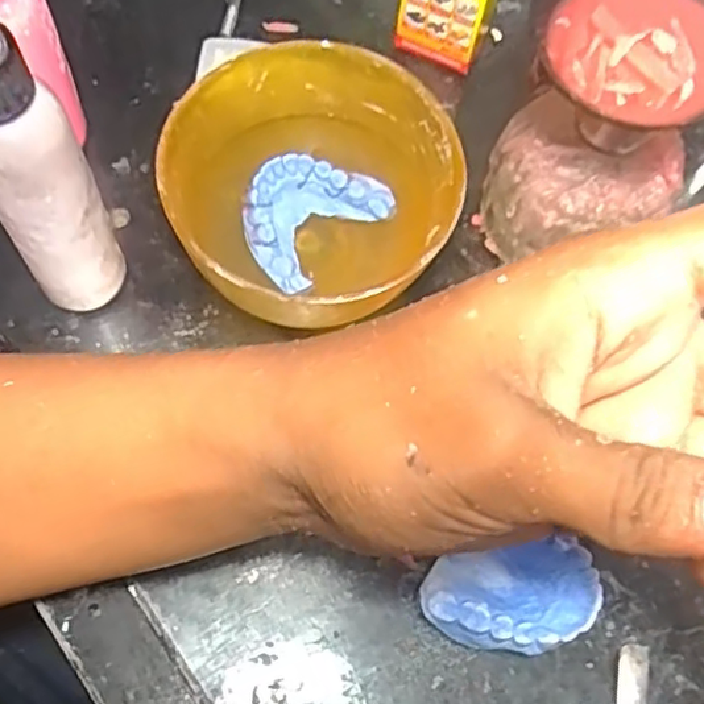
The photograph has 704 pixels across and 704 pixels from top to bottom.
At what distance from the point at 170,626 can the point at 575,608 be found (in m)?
0.153

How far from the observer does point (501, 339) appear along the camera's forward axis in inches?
6.91

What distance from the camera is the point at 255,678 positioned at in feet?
0.919

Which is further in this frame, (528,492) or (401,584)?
(401,584)

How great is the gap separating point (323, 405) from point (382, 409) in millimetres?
17

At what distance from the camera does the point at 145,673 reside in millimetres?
279

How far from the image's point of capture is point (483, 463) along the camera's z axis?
160 millimetres

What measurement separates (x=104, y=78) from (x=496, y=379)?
1.015ft

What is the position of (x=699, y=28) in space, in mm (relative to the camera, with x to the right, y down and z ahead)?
(113, -101, 294)

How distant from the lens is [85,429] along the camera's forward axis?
0.218 meters

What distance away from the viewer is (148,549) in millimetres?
233

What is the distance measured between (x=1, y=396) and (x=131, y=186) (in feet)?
0.558

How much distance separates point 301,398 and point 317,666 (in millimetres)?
143

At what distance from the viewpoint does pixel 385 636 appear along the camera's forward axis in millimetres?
289

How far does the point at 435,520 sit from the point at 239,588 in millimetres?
152

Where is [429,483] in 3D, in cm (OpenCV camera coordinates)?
(1.6, 2.9, 16.4)

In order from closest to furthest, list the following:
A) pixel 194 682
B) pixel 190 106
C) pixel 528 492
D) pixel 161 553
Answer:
pixel 528 492 → pixel 161 553 → pixel 194 682 → pixel 190 106

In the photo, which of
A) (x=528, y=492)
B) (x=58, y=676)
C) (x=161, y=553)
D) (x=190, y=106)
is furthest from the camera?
(x=58, y=676)

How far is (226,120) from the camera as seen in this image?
0.339 metres

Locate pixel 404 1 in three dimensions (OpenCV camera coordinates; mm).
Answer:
(21, -151, 396)

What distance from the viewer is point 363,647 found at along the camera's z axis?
0.287 m

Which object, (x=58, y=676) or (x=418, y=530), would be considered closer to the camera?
(x=418, y=530)
